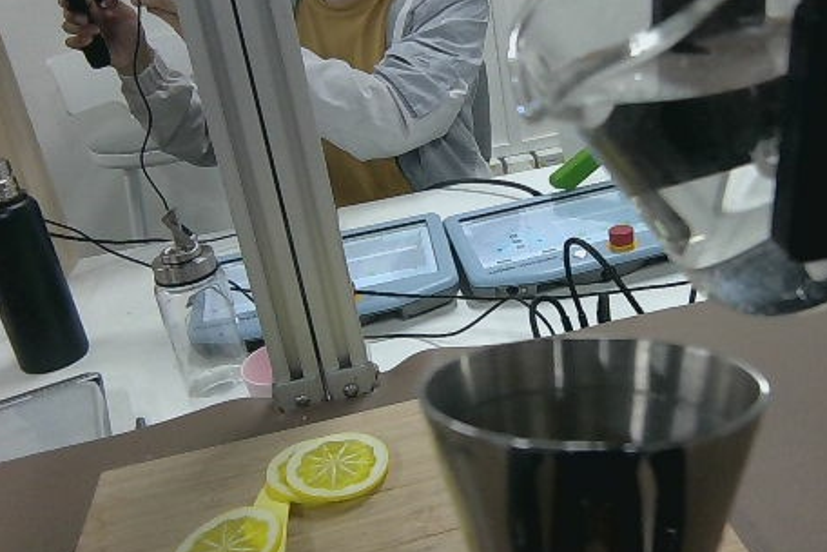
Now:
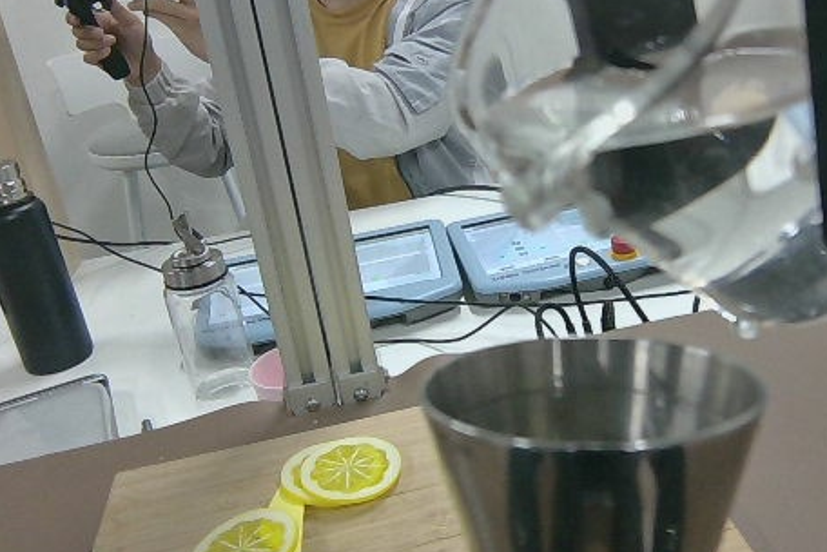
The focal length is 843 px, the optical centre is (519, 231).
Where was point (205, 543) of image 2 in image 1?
[189, 542]
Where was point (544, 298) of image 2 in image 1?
[541, 291]
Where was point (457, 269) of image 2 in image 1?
[454, 263]
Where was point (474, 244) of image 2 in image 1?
[471, 237]
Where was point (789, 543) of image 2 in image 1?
[783, 537]
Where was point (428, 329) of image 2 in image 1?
[424, 324]
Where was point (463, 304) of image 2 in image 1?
[459, 298]
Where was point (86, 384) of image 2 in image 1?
[80, 382]
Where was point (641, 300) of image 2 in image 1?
[636, 292]
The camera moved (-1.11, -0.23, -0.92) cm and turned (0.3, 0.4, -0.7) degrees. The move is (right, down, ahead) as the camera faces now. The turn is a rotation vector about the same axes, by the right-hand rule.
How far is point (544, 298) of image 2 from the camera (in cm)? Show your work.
Same point in image 1: (541, 291)
Lens distortion: small
Corrected for the turn = (541, 291) rotated by (-0.3, -0.4, 0.7) degrees = (534, 296)
Parallax in x = 534 - 544 = -10 px
Pixels from centre = 534 - 519 = 15 px
Depth = (focal length × move right - pixels from centre × move ahead) / parallax = (843 × (-1.11) - 15 × (-0.92)) / (-10) = (-935.73 - (-13.8)) / (-10) = -921.93 / (-10) = 92.2 cm
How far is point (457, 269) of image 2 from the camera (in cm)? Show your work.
Same point in image 1: (454, 263)
Lens distortion: small
Corrected for the turn = (454, 263) rotated by (-0.3, -0.4, 0.7) degrees = (448, 267)
Parallax in x = 448 - 457 = -9 px, too small to triangulate
Depth ≈ 98.4 cm
